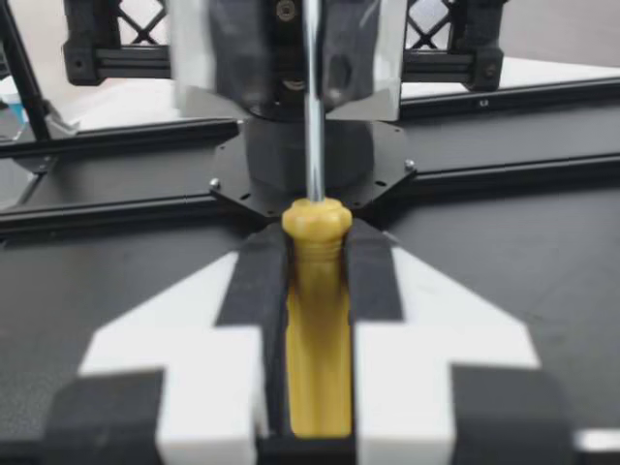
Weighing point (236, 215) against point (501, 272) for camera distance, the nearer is point (501, 272).
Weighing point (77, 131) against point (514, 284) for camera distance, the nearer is point (514, 284).
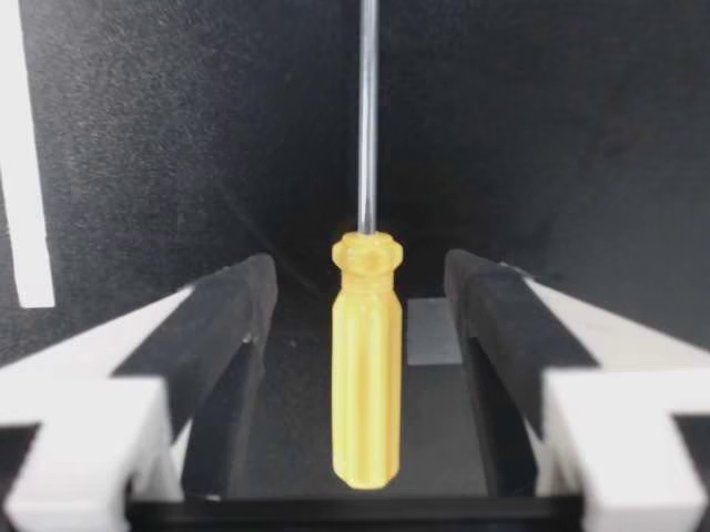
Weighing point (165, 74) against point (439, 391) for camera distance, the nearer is point (165, 74).
